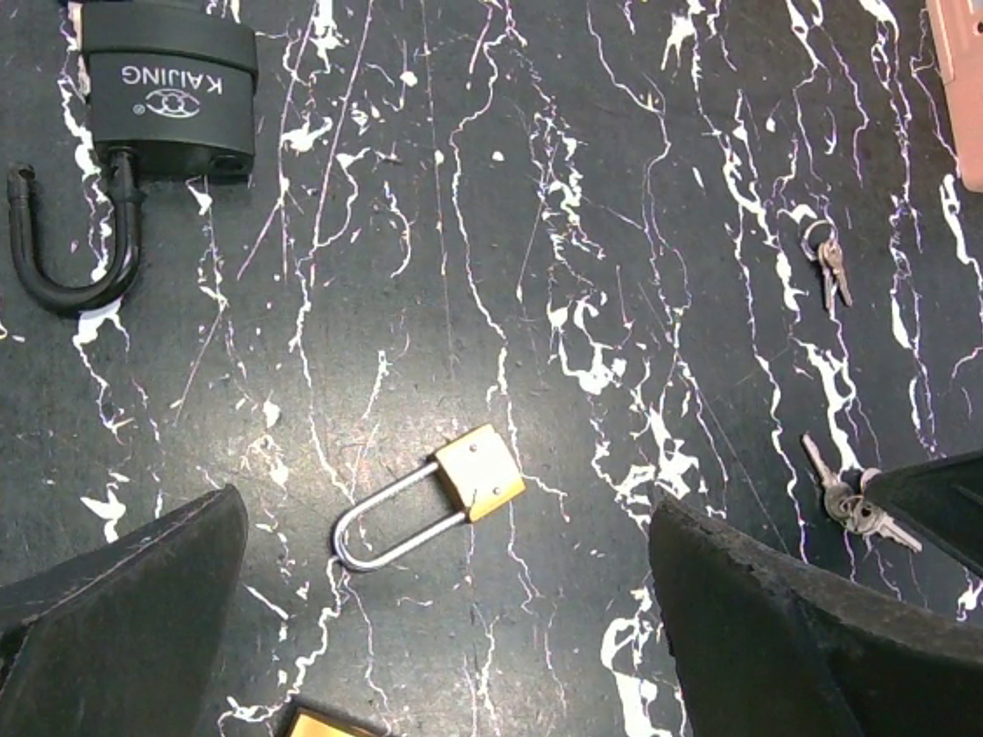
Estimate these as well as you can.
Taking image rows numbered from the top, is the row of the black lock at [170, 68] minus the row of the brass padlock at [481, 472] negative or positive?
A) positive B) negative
B)

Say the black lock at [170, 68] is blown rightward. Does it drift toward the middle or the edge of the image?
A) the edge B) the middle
B)

